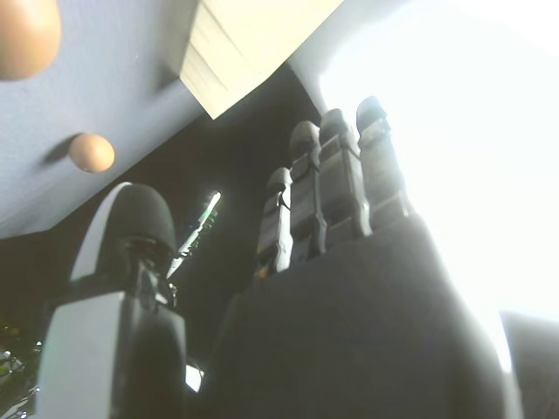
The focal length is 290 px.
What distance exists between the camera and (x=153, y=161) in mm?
911
